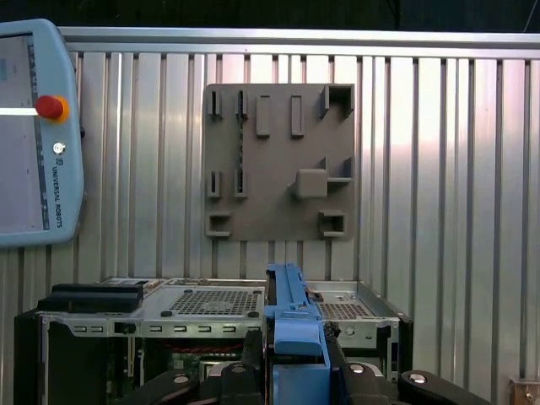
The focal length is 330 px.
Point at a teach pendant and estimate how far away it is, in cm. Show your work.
Location: (34, 136)
Endpoints: (41, 19), (41, 244)
Apparent span = 244 - 19 = 225 px
True span ~ 28.9 cm
Distance from the camera = focal length * true span / apparent span = 330 * 28.9 / 225 = 42.4 cm
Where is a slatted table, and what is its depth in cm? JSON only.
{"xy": [439, 169], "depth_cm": 46.8}
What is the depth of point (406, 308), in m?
0.467
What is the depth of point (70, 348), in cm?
34.5
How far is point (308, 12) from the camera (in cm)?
128.7
